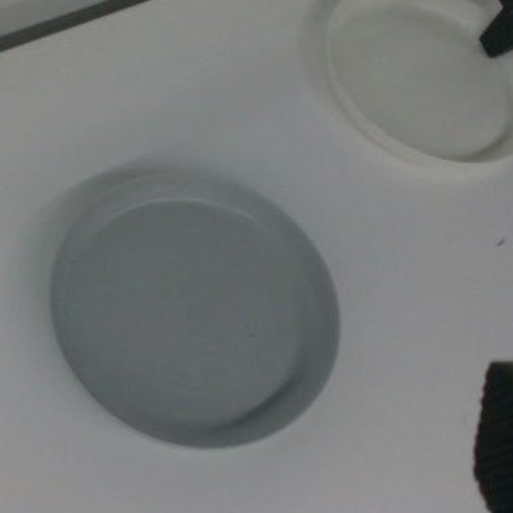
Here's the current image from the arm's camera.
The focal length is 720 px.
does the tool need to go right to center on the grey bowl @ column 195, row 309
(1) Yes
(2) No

(1) Yes

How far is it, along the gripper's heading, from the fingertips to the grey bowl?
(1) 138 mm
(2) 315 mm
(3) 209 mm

(2) 315 mm

